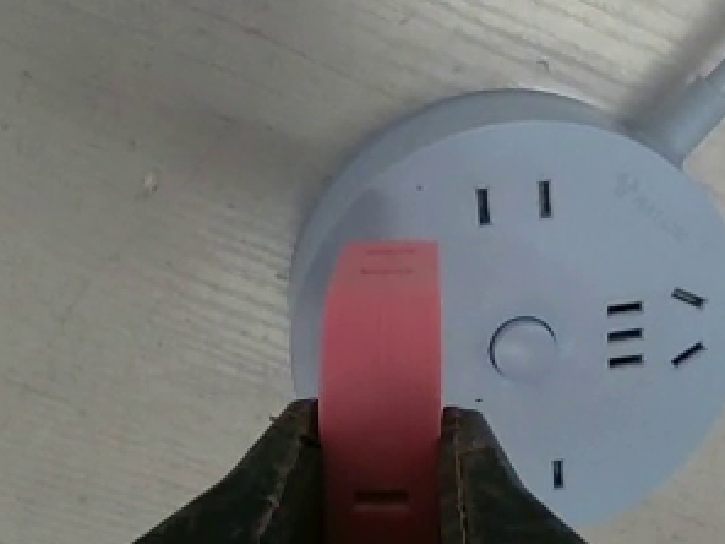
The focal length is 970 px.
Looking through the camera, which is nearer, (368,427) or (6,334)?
(368,427)

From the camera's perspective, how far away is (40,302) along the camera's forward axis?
0.751ft

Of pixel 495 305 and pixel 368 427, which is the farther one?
pixel 495 305

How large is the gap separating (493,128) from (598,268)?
36mm

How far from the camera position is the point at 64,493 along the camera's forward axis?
0.25 metres

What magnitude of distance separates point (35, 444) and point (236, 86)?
0.336 ft

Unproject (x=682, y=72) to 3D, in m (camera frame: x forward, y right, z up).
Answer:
(0.218, 0.073, 0.046)

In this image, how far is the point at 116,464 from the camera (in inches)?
9.62

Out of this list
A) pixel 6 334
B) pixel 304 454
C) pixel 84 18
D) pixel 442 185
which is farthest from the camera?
pixel 6 334

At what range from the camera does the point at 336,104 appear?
21.7cm

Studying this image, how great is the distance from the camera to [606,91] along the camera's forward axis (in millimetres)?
219

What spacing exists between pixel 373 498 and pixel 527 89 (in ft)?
0.40

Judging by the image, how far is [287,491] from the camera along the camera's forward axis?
106 mm

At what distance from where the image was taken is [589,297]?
196 millimetres

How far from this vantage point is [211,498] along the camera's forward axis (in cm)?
10.2

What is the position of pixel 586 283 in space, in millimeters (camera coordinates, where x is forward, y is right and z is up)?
(195, 46, -2)

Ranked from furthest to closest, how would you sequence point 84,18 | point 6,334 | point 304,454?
point 6,334 → point 84,18 → point 304,454

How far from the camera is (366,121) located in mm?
218

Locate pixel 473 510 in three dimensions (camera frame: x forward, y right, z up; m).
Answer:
(0.098, 0.012, -0.025)

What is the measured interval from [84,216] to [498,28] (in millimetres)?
102

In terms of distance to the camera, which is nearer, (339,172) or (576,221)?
(576,221)

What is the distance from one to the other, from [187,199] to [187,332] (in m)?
0.03

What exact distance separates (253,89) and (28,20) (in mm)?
48
